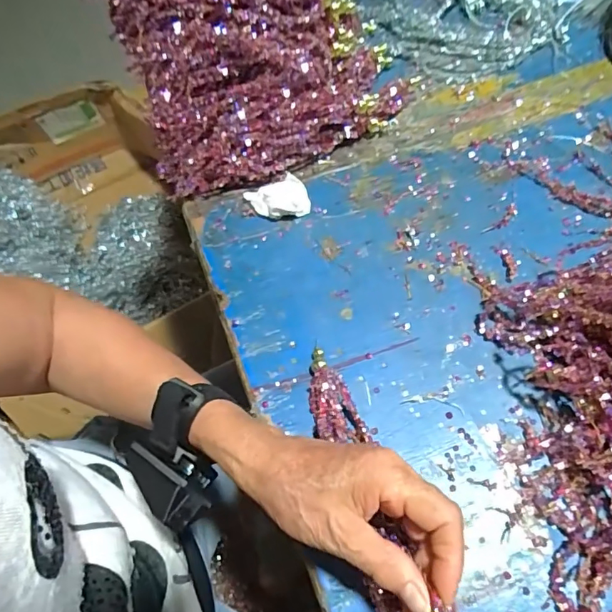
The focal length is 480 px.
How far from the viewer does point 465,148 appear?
1.563 ft

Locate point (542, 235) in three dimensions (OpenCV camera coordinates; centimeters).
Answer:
(20.6, -5.9, 41.6)

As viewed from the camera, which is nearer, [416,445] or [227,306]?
[416,445]

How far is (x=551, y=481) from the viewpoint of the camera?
0.312 metres

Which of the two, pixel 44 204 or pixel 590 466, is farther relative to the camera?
pixel 44 204

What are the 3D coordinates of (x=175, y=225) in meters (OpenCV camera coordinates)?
(-0.331, -0.197, 1.271)

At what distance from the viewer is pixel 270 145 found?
0.448 m

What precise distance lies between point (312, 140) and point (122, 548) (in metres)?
0.366

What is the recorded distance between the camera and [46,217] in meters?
1.236

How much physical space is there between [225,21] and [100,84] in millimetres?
1020

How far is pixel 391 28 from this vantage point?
1.804 feet

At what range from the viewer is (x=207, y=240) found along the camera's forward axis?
43.2 cm

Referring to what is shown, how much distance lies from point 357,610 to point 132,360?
0.728 feet

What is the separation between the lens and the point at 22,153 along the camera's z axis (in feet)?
4.472

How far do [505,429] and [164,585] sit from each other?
0.269m

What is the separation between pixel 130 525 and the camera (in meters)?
0.356

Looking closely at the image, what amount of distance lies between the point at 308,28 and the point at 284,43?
0.028m

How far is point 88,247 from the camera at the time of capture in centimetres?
126.5

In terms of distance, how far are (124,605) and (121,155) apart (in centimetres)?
140.7

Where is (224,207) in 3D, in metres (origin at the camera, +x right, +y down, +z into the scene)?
(-0.073, -0.086, 0.450)

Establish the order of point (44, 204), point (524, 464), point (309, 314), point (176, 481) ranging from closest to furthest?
point (176, 481) < point (524, 464) < point (309, 314) < point (44, 204)

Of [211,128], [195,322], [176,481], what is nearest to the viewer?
[176,481]
